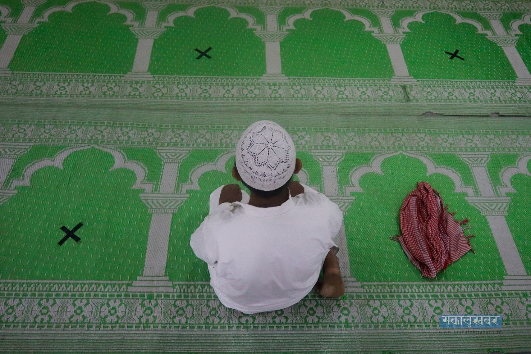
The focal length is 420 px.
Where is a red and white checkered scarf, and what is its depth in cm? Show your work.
Pixel: (430, 232)
Opposite edges: (417, 184), (442, 267)
Apparent size = sqrt((442 - 417)**2 + (267 - 184)**2) = 87 px
Actual size ~ 38.0 cm
Depth = focal length * actual size / apparent size = 420 * 38.0 / 87 = 183.4 cm
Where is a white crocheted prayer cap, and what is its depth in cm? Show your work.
Pixel: (265, 156)
Opposite edges: (264, 121), (266, 189)
Apparent size = sqrt((266 - 264)**2 + (189 - 121)**2) = 68 px
Actual size ~ 20.0 cm
Depth = focal length * actual size / apparent size = 420 * 20.0 / 68 = 123.5 cm
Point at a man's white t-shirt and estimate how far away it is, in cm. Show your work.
Pixel: (266, 250)
Opposite edges: (209, 269), (342, 222)
Apparent size = sqrt((342 - 209)**2 + (269 - 222)**2) = 141 px
Actual size ~ 41.3 cm
Depth = focal length * actual size / apparent size = 420 * 41.3 / 141 = 123.0 cm
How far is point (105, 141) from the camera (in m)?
2.102
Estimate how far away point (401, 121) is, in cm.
224.0
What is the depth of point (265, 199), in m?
1.287
